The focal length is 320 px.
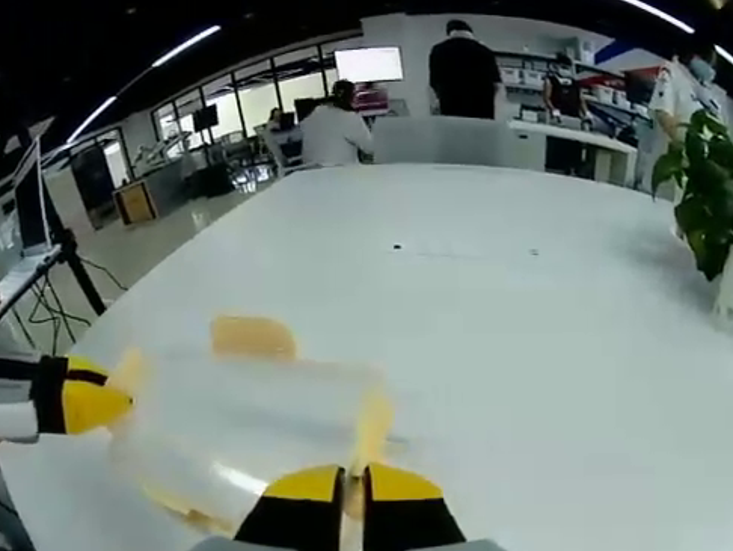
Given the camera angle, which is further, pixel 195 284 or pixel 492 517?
pixel 195 284

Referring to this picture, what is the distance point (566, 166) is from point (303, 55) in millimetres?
4026

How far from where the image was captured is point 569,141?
7.743 ft

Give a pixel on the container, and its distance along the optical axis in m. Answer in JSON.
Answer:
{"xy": [242, 414], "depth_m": 0.217}

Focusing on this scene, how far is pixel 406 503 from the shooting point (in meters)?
0.07

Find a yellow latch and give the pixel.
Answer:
(373, 430)

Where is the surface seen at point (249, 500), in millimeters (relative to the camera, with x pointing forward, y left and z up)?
(157, 75, -144)

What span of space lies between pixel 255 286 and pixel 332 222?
0.21 metres

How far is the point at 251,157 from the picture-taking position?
14.375ft

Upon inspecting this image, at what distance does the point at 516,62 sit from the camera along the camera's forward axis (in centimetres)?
322.4

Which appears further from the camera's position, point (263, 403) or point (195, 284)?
point (195, 284)

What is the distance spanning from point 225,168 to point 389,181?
13.041ft

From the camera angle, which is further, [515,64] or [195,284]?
[515,64]

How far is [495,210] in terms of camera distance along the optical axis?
0.56 metres

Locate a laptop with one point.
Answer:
[23,219]

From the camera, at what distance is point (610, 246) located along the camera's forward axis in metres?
0.42

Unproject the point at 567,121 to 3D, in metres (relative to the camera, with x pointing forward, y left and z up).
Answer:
(2.655, -2.196, 1.735)

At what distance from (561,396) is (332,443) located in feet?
0.64

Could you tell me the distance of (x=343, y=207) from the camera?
652mm

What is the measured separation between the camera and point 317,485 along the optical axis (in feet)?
0.27
